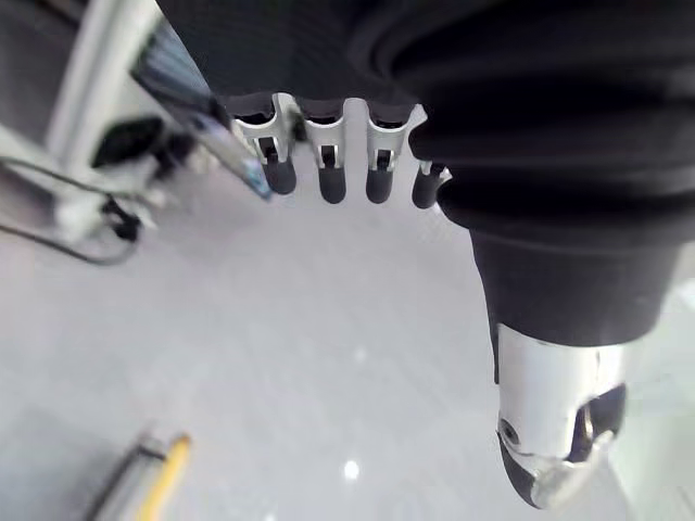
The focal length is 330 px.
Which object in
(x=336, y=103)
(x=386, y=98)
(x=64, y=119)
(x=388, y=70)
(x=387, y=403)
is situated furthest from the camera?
(x=387, y=403)

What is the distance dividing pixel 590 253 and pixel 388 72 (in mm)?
52

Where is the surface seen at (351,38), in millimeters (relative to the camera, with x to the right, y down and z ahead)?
(-1, -45, 64)

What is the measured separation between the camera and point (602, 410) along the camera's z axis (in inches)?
3.25

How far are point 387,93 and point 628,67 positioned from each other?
0.050m

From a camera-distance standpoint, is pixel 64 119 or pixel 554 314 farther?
pixel 64 119

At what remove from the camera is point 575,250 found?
0.062m

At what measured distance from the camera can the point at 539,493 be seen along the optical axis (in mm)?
109

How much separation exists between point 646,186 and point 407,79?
0.045 m

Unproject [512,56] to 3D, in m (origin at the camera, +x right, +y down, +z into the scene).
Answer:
(0.023, -0.032, 0.050)

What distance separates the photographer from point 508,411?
95mm

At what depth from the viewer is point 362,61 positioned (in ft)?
0.219

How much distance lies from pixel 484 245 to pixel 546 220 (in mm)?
19

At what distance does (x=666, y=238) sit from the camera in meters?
0.055

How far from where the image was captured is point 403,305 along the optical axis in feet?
2.636

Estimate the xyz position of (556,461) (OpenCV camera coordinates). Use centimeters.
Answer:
(5.8, 5.6, 9.7)

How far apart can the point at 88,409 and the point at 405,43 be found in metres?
0.580

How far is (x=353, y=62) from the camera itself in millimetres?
70

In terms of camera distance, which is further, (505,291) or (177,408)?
(177,408)

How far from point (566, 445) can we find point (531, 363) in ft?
0.089

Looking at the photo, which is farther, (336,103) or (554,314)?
(336,103)

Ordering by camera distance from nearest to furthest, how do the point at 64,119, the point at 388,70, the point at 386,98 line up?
the point at 388,70 → the point at 386,98 → the point at 64,119

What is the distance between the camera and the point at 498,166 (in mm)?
64
